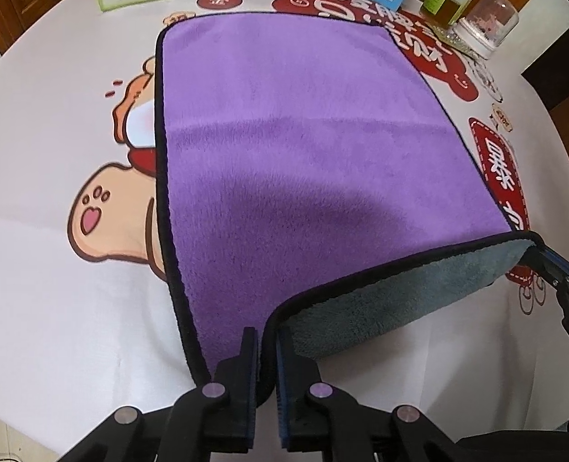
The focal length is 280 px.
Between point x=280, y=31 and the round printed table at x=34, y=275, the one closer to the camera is the round printed table at x=34, y=275.
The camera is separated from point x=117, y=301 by 5.5 inches.
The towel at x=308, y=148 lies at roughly 7.7 inches from the camera.
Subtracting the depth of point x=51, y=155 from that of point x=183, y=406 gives -3.9 inches.
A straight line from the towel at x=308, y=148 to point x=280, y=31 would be 6.3 inches long.
